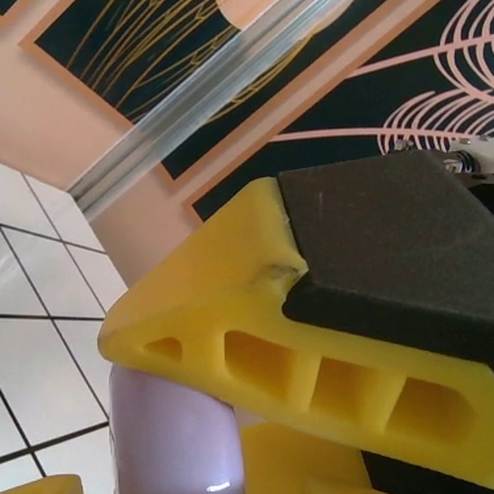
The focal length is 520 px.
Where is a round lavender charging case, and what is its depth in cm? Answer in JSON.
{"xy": [176, 492], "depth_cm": 7.4}
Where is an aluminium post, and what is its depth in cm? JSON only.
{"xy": [201, 99], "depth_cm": 65.9}
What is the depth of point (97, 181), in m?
0.703
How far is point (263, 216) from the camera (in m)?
0.078
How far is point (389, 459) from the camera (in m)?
0.126
